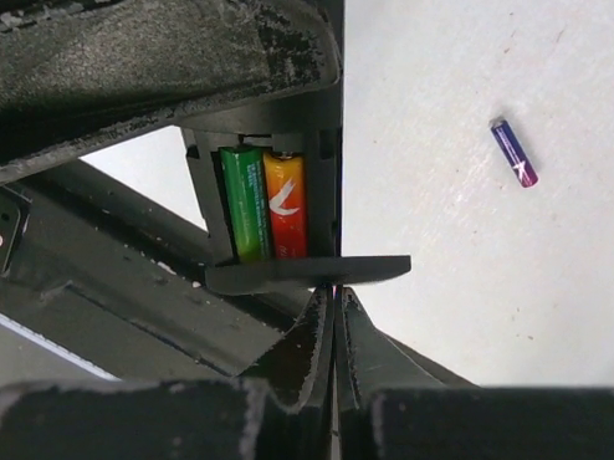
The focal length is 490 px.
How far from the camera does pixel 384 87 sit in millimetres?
292

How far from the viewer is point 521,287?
32.1cm

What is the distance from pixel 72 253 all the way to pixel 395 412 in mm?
387

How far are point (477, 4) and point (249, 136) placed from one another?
0.707 feet

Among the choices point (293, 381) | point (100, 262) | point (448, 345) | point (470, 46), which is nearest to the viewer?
point (293, 381)

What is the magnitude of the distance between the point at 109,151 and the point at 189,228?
75 mm

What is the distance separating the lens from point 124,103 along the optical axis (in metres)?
0.094

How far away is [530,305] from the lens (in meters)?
0.324

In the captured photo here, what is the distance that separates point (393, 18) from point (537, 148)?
116 millimetres

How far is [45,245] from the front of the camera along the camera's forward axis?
377 mm

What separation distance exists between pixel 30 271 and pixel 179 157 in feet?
0.530

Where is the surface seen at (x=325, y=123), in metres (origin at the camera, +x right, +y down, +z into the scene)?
(0.004, -0.023, 0.106)

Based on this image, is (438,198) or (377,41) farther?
(438,198)

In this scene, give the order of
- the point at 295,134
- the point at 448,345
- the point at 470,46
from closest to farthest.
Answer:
the point at 295,134
the point at 470,46
the point at 448,345

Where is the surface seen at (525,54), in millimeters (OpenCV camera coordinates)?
(124, -100, 270)

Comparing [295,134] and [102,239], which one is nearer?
[295,134]

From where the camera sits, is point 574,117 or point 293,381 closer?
point 293,381

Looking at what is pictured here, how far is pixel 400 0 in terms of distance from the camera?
0.896 feet

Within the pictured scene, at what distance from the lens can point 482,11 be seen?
26.7 centimetres

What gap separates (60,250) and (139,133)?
323 millimetres

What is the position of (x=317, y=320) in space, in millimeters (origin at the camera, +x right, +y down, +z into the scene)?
(3, 20, 110)

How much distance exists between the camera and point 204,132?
0.110 meters

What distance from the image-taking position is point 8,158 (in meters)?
0.093
